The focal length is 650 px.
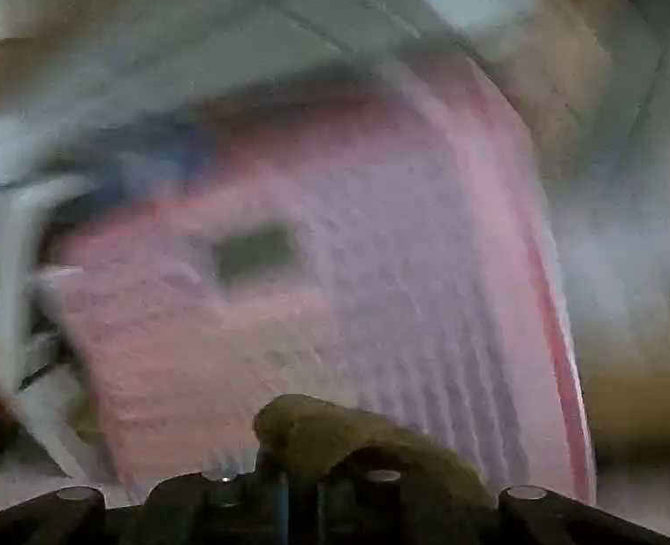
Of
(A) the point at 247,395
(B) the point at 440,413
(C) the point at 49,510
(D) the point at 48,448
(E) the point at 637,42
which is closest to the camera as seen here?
(C) the point at 49,510

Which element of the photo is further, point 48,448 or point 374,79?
point 48,448

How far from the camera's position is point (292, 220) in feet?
1.143

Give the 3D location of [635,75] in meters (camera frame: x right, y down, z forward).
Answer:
(0.142, -0.092, 0.279)

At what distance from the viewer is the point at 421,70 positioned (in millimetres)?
315

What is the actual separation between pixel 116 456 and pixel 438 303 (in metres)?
0.258

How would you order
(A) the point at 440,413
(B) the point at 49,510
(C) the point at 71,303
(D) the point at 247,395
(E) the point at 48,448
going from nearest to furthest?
1. (B) the point at 49,510
2. (A) the point at 440,413
3. (D) the point at 247,395
4. (C) the point at 71,303
5. (E) the point at 48,448

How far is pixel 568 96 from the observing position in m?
0.300

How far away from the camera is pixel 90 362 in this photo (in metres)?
0.436

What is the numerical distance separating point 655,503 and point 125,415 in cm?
32.8

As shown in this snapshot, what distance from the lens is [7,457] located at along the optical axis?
0.665 meters

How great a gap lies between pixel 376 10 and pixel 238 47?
0.081 metres

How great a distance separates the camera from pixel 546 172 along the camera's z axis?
0.288 meters

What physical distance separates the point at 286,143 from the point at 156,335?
0.145 metres

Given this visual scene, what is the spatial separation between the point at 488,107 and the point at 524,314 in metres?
0.096

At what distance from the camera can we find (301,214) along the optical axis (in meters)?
0.346

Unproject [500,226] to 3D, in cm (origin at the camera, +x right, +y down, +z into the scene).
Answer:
(7.6, -2.1, 29.6)

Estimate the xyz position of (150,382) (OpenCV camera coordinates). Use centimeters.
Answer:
(-11.8, 7.0, 40.8)

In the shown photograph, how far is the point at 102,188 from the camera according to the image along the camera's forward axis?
46.6cm

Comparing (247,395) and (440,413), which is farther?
(247,395)

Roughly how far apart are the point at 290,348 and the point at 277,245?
0.183 ft

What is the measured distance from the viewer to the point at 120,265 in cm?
41.3

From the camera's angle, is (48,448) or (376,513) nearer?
(376,513)
